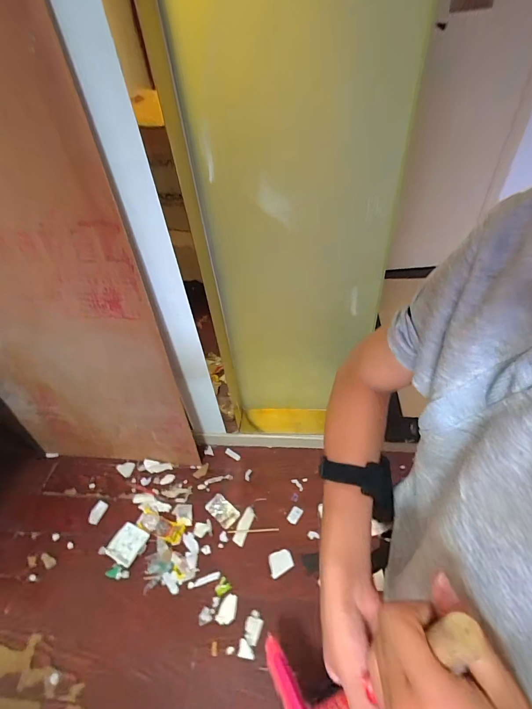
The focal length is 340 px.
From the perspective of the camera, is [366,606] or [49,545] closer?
[366,606]

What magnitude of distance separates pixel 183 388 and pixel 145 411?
0.18m

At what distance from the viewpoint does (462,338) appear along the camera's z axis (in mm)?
231

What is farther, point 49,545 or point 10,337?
point 49,545

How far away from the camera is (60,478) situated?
152.6 cm

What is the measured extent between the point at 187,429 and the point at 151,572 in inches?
20.07

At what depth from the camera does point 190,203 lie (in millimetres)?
977

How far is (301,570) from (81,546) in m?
0.84

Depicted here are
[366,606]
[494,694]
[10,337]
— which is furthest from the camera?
[10,337]

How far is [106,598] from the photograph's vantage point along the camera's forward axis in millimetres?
1178

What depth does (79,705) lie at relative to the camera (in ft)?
3.28

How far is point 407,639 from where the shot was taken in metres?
0.20

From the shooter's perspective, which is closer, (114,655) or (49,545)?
(114,655)

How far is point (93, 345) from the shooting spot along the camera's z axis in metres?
1.13

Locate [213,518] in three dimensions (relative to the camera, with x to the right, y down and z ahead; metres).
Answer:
(-0.204, 0.637, 1.326)

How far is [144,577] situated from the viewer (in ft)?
3.94

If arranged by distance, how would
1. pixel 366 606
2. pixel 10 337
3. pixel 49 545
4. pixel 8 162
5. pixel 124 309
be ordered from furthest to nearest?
pixel 49 545 → pixel 10 337 → pixel 124 309 → pixel 8 162 → pixel 366 606

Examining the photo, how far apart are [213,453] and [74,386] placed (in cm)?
64.0

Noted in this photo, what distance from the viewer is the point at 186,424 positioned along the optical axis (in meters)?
1.40

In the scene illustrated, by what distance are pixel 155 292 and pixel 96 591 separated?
106.4 cm

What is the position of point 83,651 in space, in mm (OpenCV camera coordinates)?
(-581, 947, 1088)

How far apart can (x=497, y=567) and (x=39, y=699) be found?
4.765 feet

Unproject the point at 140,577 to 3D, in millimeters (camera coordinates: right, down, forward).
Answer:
(-443, 788, 1205)
